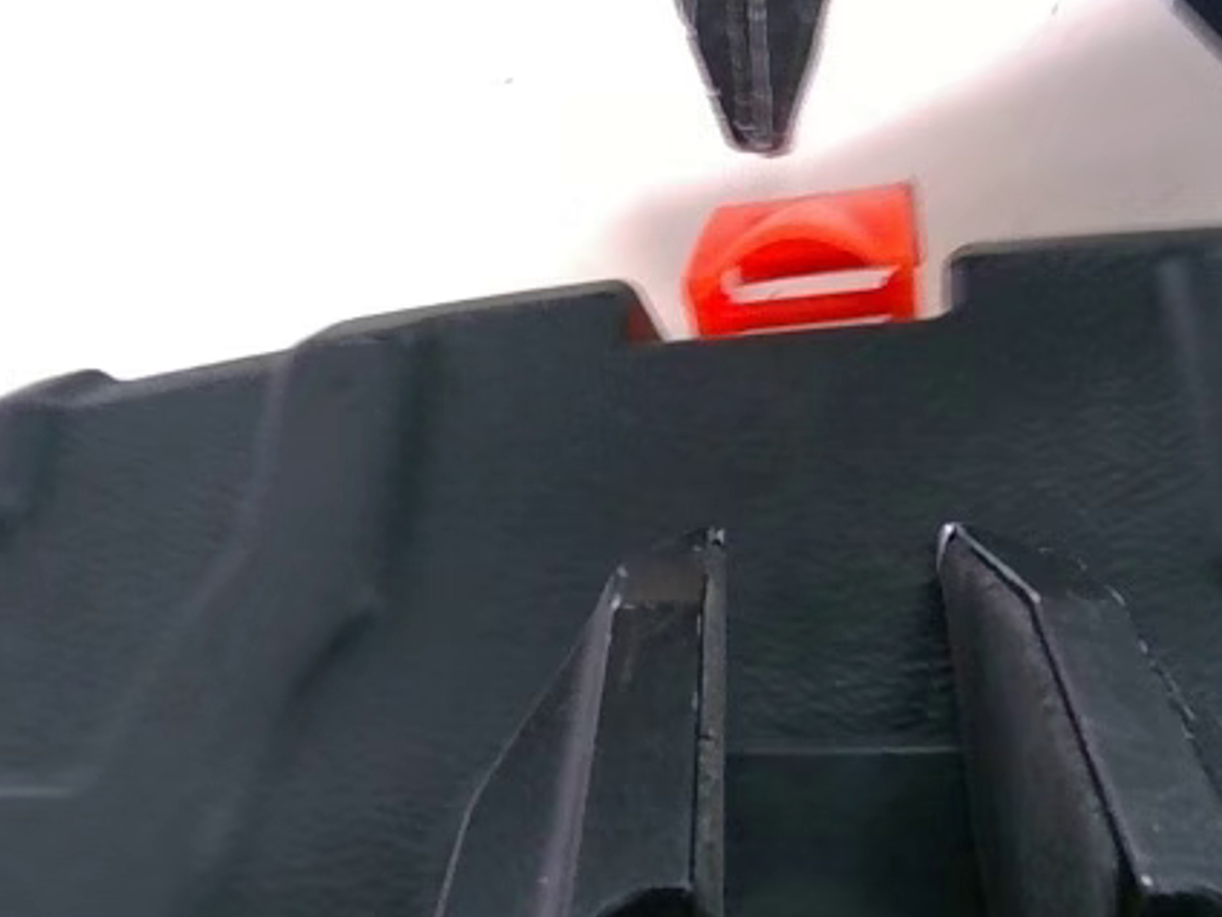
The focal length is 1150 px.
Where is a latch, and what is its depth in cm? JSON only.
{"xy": [802, 260], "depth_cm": 13.0}
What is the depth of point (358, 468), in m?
0.130
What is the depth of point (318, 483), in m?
0.130
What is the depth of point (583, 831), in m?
0.063
